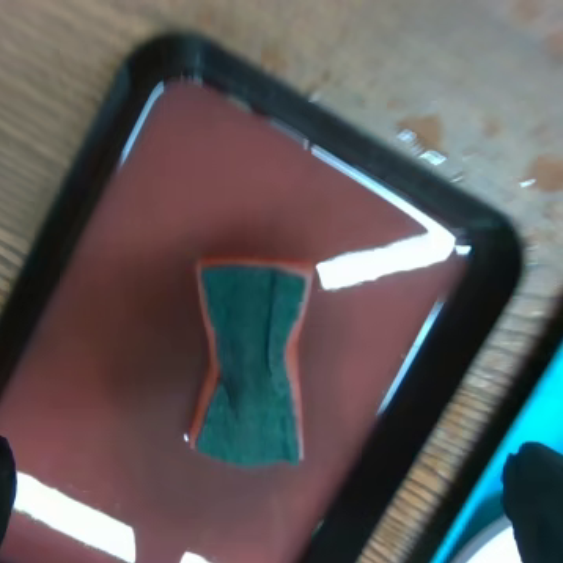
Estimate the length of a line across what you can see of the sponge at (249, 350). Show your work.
Physical size ≈ 9.2 cm
Endpoints: (243, 465), (254, 264)
Apparent size = √((254 - 243)² + (465 - 264)²) = 201 px
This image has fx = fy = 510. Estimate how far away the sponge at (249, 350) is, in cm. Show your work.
Depth = focal length · physical size / apparent size = 510 · 9.2 / 201 = 23.3 cm
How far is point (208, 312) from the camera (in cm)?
22.2
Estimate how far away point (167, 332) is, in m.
0.246
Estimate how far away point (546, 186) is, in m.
0.255
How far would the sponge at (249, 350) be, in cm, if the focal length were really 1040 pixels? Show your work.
Depth = focal length · physical size / apparent size = 1040 · 9.2 / 201 = 47.6 cm
